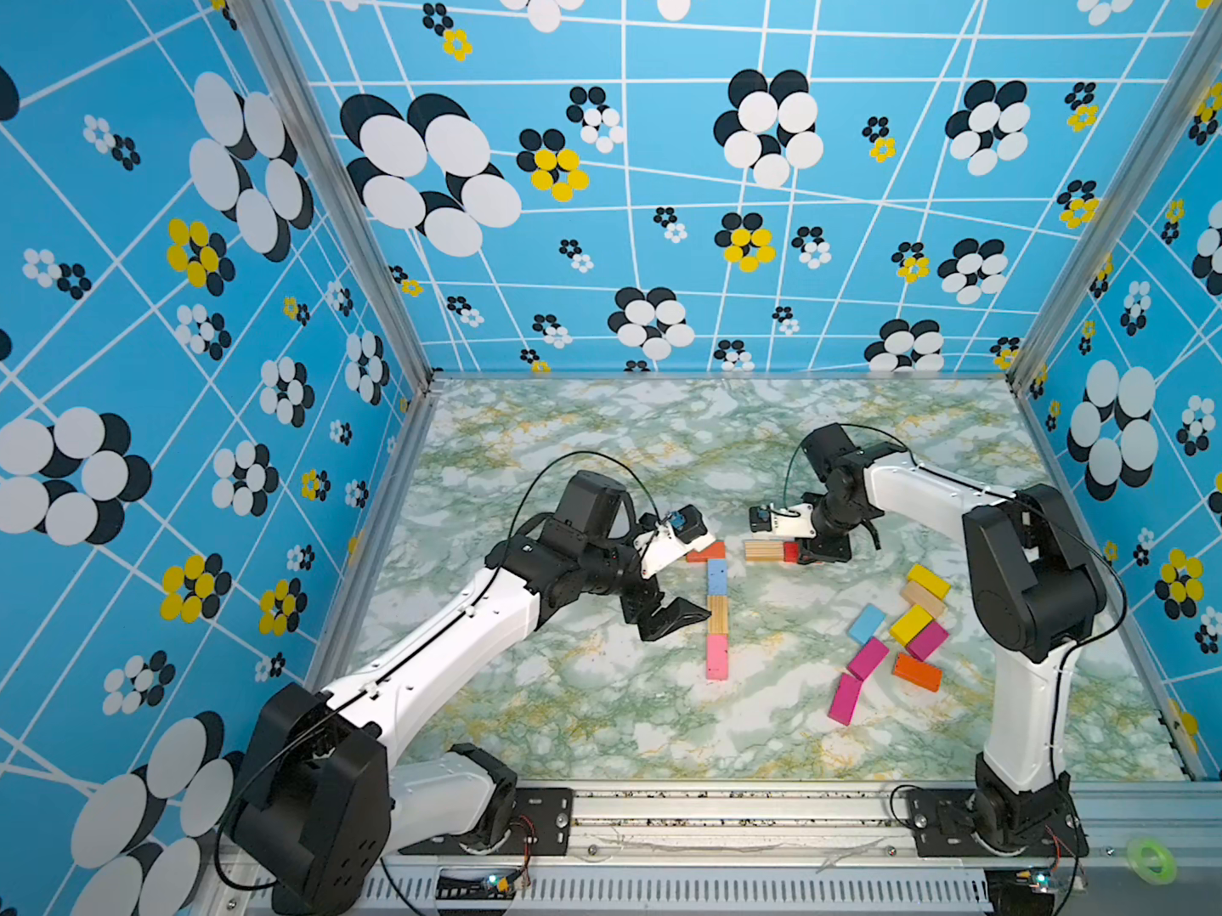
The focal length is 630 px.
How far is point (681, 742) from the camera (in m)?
0.813
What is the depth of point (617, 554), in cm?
69.6
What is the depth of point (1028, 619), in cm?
52.6
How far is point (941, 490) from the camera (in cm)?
62.6
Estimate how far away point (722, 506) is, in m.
1.045
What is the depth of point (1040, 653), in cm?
54.0
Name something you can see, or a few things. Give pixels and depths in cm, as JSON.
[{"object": "pink block", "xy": [716, 647], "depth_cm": 88.5}, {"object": "orange block", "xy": [904, 665], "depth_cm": 87.9}, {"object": "natural wood block", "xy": [913, 594], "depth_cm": 93.3}]
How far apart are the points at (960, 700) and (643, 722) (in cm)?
42.8
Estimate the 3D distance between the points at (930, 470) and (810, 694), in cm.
37.5
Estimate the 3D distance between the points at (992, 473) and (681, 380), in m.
0.583
